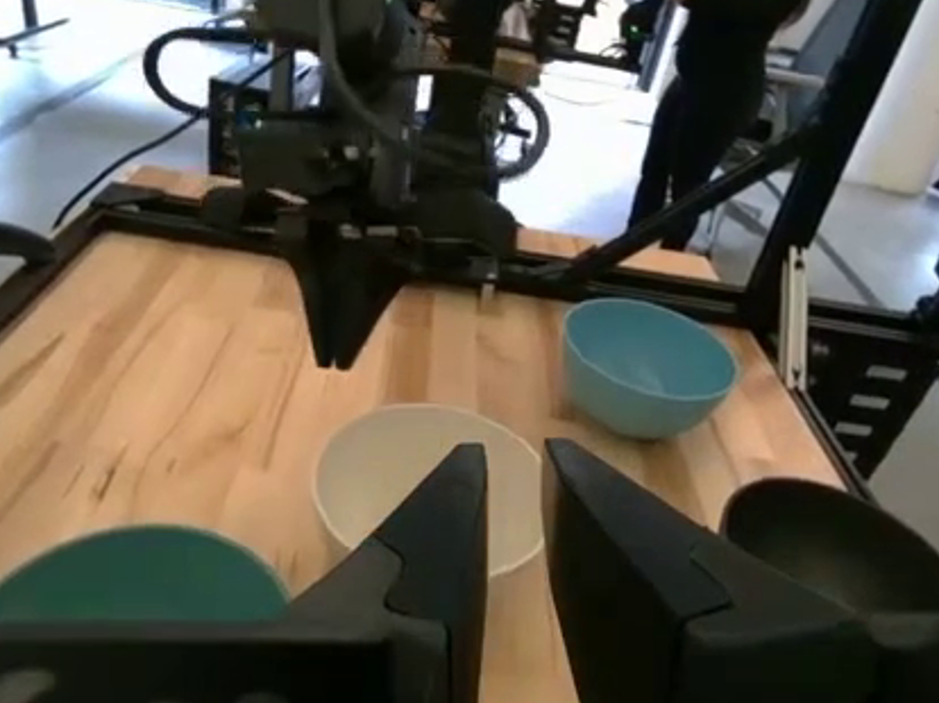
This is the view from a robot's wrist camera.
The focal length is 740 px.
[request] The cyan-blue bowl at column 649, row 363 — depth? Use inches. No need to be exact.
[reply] The camera is 27 in from the cyan-blue bowl at column 649, row 363.
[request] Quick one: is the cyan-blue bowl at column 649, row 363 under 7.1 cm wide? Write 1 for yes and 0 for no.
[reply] 0
